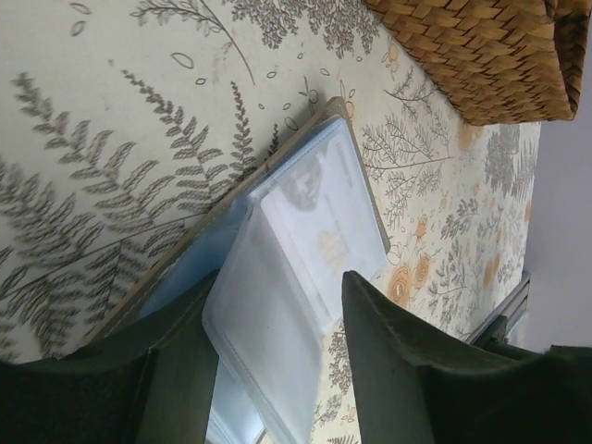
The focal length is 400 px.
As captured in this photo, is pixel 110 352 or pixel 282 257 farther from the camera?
pixel 282 257

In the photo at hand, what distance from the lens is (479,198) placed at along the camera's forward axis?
0.42 m

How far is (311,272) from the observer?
7.21 inches

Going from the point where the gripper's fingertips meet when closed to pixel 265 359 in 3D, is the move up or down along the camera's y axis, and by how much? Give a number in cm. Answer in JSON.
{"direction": "down", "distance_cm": 3.1}

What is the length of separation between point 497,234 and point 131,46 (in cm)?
49.9

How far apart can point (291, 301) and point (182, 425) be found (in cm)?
9.0

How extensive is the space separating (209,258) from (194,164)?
35 mm

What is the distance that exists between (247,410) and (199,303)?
9.2 centimetres

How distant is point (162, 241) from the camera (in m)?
0.14

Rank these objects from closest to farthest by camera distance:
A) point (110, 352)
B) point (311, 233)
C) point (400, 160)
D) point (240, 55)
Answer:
point (110, 352) → point (240, 55) → point (311, 233) → point (400, 160)

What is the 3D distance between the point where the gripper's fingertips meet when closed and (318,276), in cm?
4.1

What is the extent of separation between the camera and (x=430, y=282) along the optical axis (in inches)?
13.50

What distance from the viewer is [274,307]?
15.7 cm

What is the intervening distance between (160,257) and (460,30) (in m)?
0.19

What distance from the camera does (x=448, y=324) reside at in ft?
1.31

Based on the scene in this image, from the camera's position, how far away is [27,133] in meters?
0.10

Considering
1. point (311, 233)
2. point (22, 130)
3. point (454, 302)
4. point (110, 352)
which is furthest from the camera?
point (454, 302)

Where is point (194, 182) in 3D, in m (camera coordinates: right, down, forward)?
(-0.037, -0.014, 0.144)

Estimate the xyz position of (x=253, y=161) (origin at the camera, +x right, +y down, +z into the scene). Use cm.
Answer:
(-1.7, -2.5, 16.5)

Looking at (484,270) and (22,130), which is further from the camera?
(484,270)

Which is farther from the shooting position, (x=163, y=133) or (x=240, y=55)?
(x=240, y=55)

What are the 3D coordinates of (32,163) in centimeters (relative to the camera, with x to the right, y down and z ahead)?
(-7.0, -1.6, 10.4)

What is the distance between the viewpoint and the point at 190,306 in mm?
102

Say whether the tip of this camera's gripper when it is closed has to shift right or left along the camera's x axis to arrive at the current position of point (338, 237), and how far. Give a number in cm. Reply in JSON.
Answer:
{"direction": "right", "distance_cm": 2.4}

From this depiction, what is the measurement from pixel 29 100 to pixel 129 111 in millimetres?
27

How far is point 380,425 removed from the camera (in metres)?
0.09

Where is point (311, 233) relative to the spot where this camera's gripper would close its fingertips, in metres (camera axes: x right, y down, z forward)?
(0.011, -0.015, 0.030)
